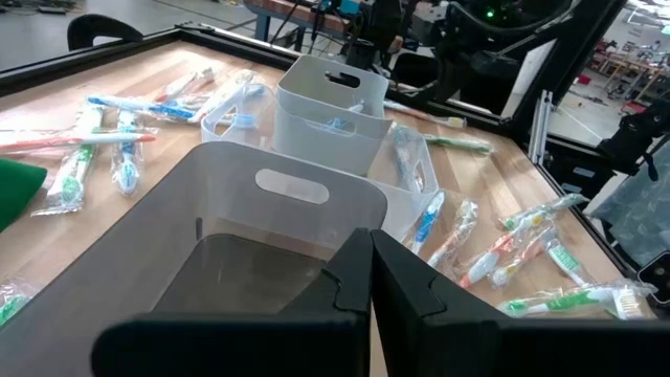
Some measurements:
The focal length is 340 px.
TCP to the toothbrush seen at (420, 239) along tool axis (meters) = 0.224
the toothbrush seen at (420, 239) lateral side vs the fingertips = right
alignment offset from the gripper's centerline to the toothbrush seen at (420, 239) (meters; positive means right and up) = 0.077, -0.115
